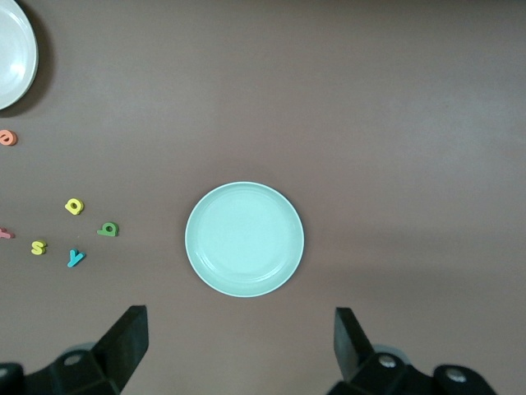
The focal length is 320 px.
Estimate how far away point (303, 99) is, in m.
0.522
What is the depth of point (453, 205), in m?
0.543
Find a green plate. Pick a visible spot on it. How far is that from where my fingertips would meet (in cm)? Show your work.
Where the fingertips would meet: pixel (244, 314), depth ≈ 16.4 cm
Green plate: pixel (244, 239), depth ≈ 55.3 cm
Ahead = object depth − fingertip depth = 55.3 − 16.4 = 38.9 cm
Right of the fingertips ≈ -2.5 cm
Down from the fingertips ≈ 1.0 cm
Distance = √(ahead² + right² + down²) = √(38.9² + (-2.5)² + 1.0²) = 39.0 cm
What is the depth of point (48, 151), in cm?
54.1
